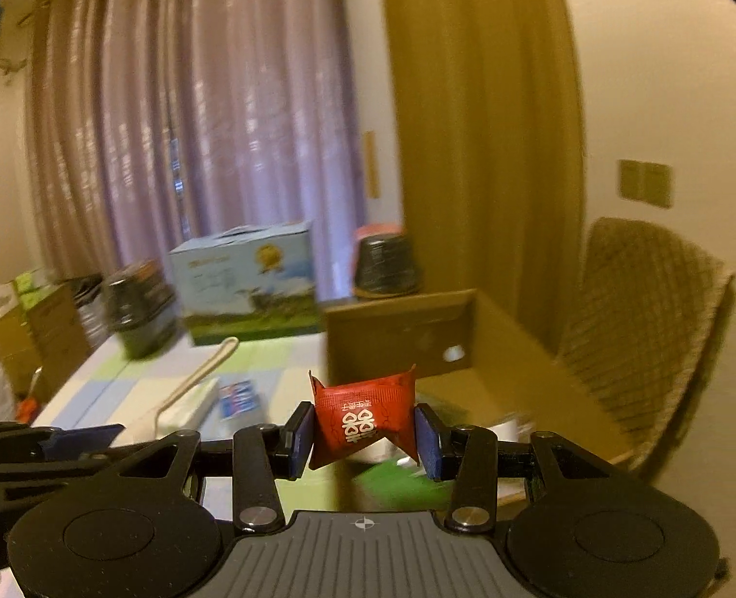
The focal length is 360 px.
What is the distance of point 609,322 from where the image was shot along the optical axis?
2.223ft

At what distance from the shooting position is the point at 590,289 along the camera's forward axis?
0.74m

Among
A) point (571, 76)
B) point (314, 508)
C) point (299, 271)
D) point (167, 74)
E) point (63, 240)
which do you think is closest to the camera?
point (314, 508)

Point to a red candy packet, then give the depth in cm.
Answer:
[362,420], 12.6 cm

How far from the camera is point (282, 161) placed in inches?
56.62

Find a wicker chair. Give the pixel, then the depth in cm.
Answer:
[645, 338], 56.1 cm

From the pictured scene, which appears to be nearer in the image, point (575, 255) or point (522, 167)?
point (522, 167)

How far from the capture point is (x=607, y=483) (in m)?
0.06

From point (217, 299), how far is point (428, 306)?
392 millimetres

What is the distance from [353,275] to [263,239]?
169mm

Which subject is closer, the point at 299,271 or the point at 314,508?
the point at 314,508

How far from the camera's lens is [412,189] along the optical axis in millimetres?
765

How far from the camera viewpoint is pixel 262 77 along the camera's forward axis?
131.2 cm

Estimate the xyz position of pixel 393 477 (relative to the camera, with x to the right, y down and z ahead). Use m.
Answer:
(0.017, 0.117, 0.220)

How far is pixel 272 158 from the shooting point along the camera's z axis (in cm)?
143.2

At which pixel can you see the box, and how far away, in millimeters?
[501, 348], 413 millimeters

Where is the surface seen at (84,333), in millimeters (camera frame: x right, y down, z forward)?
(-1249, 125, 1239)

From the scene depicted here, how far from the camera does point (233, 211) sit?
4.938 feet

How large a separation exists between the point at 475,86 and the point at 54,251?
2104mm

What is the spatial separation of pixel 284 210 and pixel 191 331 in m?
0.96
